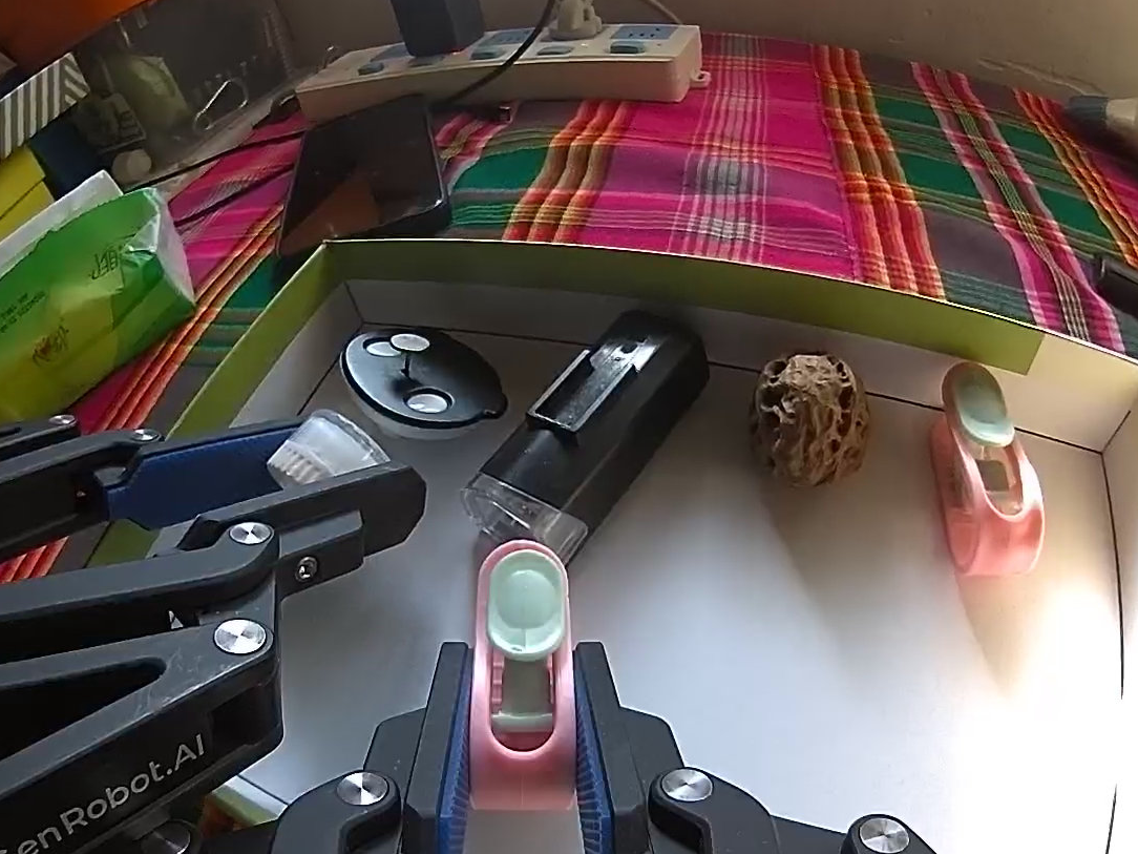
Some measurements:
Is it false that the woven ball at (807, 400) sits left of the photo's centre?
yes
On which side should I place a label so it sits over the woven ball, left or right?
right
